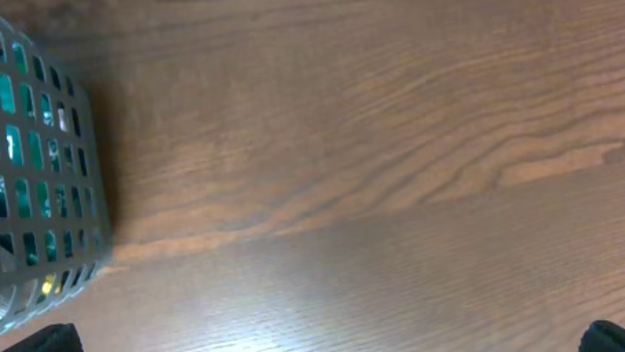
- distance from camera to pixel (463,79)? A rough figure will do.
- about 42 cm
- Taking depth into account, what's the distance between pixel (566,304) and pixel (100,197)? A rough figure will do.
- about 45 cm
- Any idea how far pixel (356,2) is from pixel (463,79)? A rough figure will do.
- about 13 cm
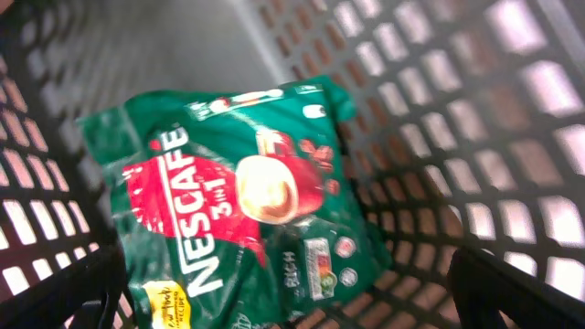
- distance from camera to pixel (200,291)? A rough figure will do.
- about 23 cm
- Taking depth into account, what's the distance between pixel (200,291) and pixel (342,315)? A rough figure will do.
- about 12 cm
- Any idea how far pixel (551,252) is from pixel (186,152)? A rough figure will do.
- about 26 cm
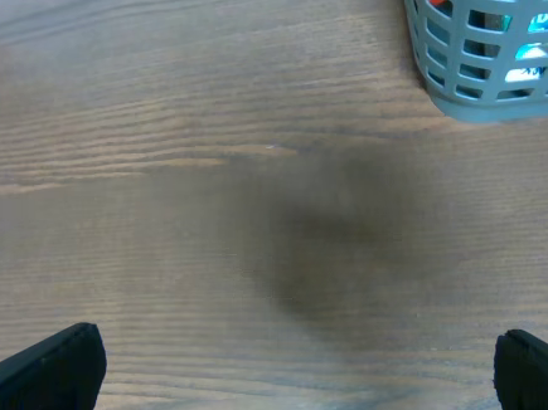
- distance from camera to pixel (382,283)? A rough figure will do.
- about 28 cm
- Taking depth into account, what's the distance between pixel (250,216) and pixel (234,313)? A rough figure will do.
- about 8 cm
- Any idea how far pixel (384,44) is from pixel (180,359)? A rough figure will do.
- about 31 cm
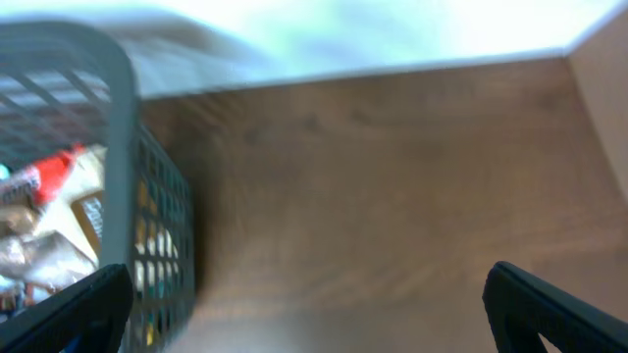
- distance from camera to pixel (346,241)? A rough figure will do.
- about 46 cm
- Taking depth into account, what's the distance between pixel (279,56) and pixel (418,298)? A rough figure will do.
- about 40 cm
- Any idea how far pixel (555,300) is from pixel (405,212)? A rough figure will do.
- about 41 cm
